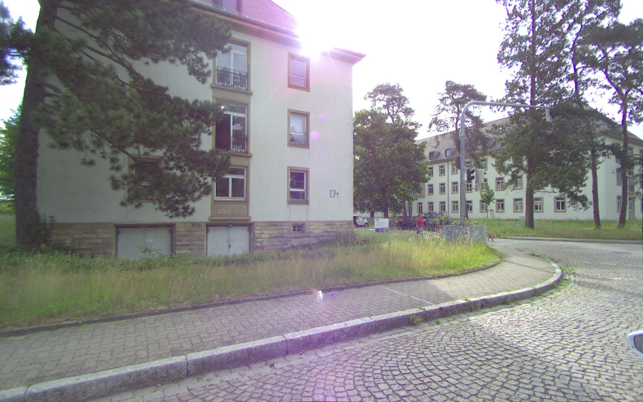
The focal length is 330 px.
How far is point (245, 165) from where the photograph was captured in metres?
19.0

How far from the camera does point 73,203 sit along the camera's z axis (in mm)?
14907

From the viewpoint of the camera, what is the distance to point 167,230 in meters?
17.2

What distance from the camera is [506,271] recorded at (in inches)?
329

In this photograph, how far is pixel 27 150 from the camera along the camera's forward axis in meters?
11.1

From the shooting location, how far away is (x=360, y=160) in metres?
34.2

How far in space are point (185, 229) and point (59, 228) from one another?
519 cm

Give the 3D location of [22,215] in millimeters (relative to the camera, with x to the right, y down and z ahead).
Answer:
(-10200, 391, 11147)

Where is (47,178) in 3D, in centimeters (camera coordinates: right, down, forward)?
(-1215, -106, 1447)

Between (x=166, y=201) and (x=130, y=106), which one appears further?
(x=166, y=201)

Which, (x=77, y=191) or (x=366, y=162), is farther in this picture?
(x=366, y=162)

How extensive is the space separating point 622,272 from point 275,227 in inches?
611

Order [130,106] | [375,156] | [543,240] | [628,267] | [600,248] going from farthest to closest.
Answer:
[375,156]
[543,240]
[600,248]
[628,267]
[130,106]

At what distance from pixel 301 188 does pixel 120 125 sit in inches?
551

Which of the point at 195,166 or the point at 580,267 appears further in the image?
the point at 195,166

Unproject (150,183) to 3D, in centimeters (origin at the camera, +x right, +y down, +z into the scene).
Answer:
(-524, -57, 996)

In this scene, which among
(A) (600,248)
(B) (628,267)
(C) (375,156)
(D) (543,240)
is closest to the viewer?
(B) (628,267)

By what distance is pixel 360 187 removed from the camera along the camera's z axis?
1357 inches

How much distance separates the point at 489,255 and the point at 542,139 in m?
19.0

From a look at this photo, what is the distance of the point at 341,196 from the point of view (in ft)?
73.2

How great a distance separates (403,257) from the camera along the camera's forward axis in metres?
8.29

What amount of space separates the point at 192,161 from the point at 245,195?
6.93 metres

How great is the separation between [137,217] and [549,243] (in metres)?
20.6
